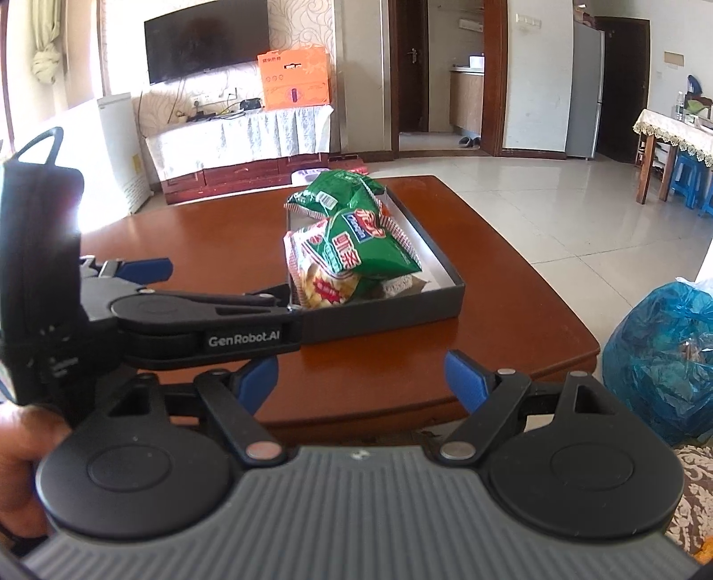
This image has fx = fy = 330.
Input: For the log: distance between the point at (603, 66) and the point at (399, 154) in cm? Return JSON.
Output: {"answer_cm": 275}
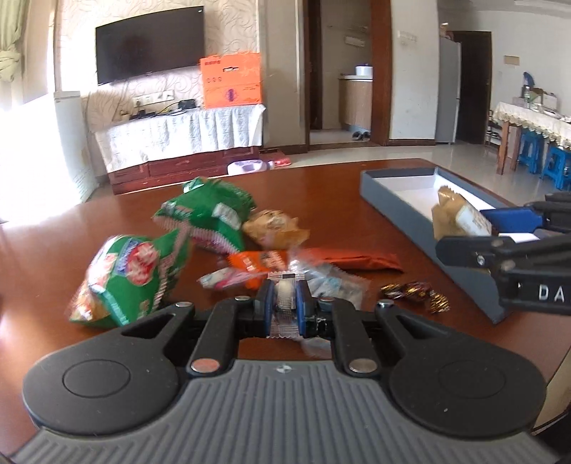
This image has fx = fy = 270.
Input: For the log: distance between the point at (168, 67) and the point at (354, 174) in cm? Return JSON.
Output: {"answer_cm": 204}
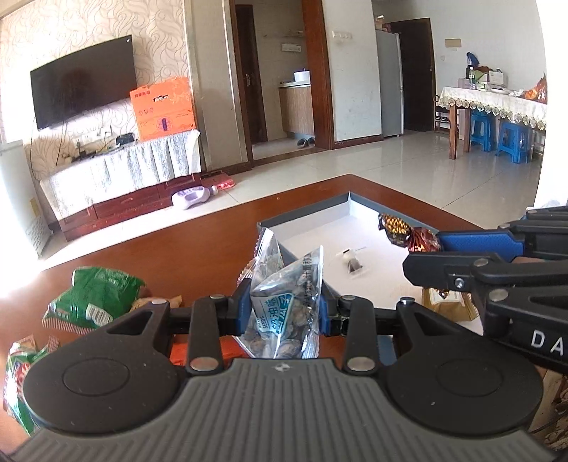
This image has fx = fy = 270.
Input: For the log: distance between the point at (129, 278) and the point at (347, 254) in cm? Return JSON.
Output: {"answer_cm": 27}
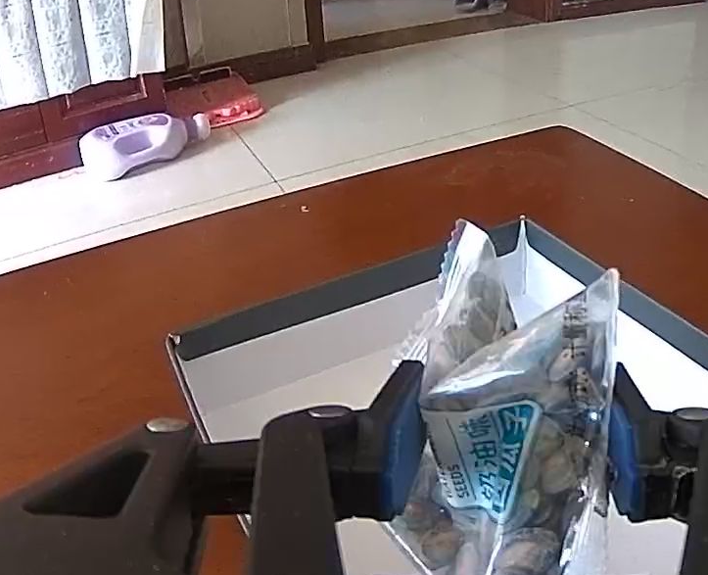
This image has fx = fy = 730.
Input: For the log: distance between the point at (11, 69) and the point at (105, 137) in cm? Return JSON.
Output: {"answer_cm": 30}
